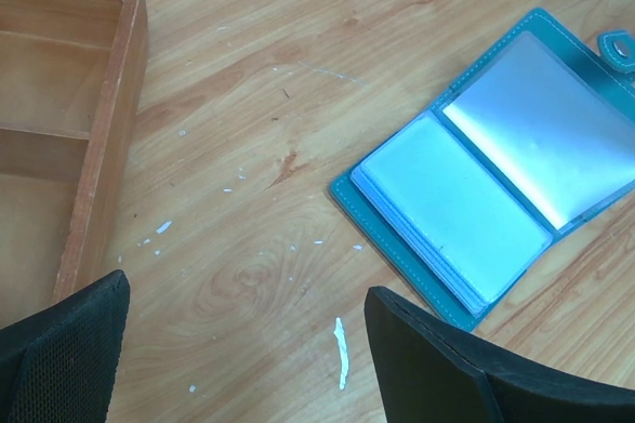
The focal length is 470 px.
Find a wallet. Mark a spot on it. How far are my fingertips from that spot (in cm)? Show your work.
Where the fingertips would meet: at (247, 295), depth ≈ 14.9 cm
Wallet: at (539, 140), depth ≈ 23.8 cm
Forward = object depth - fingertip depth = 23.8 - 14.9 = 8.9 cm
Right of the fingertips ≈ 15.0 cm
Down from the fingertips ≈ -6.9 cm
Distance = sqrt(forward^2 + right^2 + down^2) = sqrt(8.9^2 + 15.0^2 + (-6.9)^2) = 18.8 cm
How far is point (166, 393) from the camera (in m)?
0.210
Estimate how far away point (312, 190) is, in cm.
25.1
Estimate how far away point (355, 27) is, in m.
0.290
